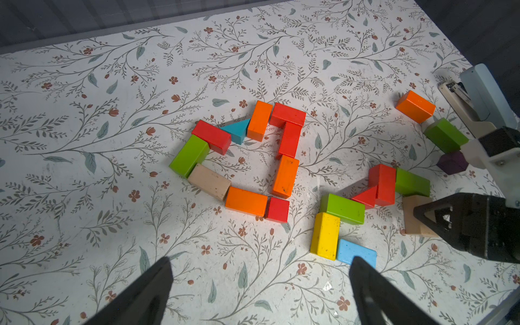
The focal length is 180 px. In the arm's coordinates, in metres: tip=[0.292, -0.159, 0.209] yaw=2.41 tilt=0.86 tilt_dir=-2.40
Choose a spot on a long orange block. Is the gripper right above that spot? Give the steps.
Long orange block: at (286, 174)
Where the gripper would land: (245, 249)
Error right in the image ~ 0.060 m
Error up in the image ~ 0.102 m
Image right, in the arm's axes = (cos(yaw), sin(yaw)) = (cos(2.41), sin(2.41)) = (-0.744, 0.668)
Image up, in the arm's axes = (-sin(yaw), cos(yaw)) = (-0.668, -0.744)
Move = error right * image right + error up * image up = 0.060 * (-0.744, 0.668) + 0.102 * (-0.668, -0.744) = (-0.113, -0.036) m
Target = tip + move = (0.292, -0.159) + (-0.113, -0.036) = (0.179, -0.195) m
Length of the move = sqrt((-0.113)**2 + (-0.036)**2) = 0.119 m
Lined up (within 0.02 m)? 0.119 >= 0.02, so no
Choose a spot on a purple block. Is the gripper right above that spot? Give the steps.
Purple block: at (452, 163)
Where the gripper would land: (245, 249)
Error right in the image ~ 0.378 m
Error up in the image ~ 0.135 m
Image right, in the arm's axes = (cos(yaw), sin(yaw)) = (cos(2.41), sin(2.41)) = (-0.744, 0.668)
Image up, in the arm's axes = (-sin(yaw), cos(yaw)) = (-0.668, -0.744)
Move = error right * image right + error up * image up = 0.378 * (-0.744, 0.668) + 0.135 * (-0.668, -0.744) = (-0.371, 0.152) m
Target = tip + move = (0.292, -0.159) + (-0.371, 0.152) = (-0.079, -0.007) m
Length of the move = sqrt((-0.371)**2 + 0.152**2) = 0.401 m
Lined up (within 0.02 m)? 0.401 >= 0.02, so no
